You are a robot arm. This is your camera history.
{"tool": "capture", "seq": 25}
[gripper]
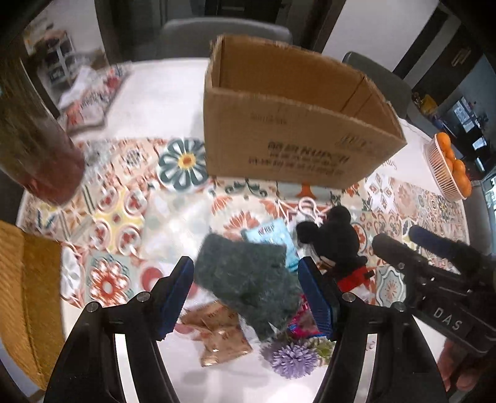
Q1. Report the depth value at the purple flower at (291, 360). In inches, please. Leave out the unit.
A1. 6.1

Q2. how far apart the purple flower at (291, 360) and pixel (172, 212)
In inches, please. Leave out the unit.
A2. 9.3

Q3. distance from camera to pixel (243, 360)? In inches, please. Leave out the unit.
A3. 7.7

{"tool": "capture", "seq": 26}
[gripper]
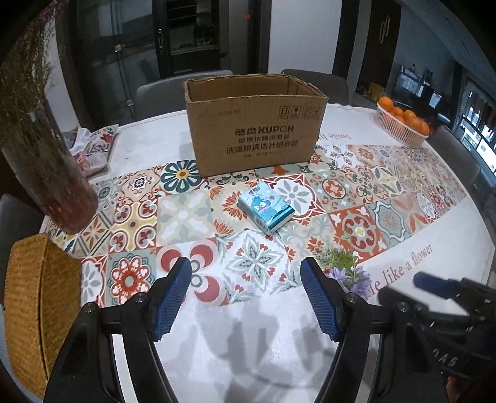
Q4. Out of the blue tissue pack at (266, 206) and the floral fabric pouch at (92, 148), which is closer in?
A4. blue tissue pack

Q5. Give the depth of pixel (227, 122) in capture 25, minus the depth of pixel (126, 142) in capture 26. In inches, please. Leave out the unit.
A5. -11.2

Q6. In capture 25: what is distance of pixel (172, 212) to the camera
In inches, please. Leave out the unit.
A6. 9.7

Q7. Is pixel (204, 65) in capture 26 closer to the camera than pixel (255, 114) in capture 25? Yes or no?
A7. No

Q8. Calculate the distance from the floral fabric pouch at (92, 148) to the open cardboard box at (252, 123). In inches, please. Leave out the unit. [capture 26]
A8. 15.7

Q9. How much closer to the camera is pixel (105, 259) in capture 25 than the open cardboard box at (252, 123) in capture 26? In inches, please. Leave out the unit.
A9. 2.7

